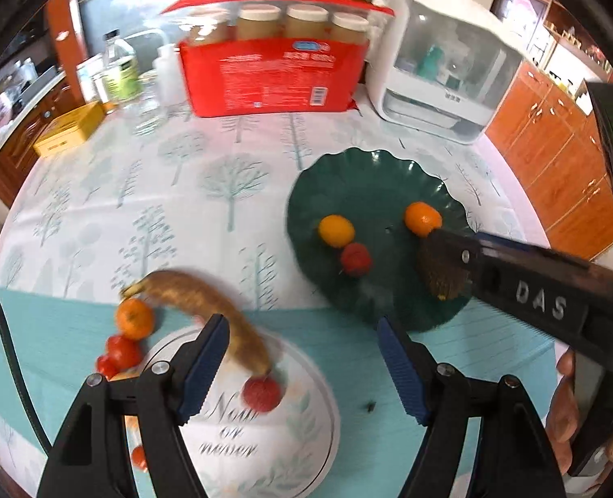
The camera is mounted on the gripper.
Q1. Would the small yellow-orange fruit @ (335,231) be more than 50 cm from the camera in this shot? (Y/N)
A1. N.

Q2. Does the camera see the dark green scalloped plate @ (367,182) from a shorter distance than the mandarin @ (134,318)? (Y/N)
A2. N.

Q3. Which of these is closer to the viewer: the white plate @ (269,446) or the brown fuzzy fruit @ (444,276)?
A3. The white plate.

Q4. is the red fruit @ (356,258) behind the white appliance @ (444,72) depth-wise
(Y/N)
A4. N.

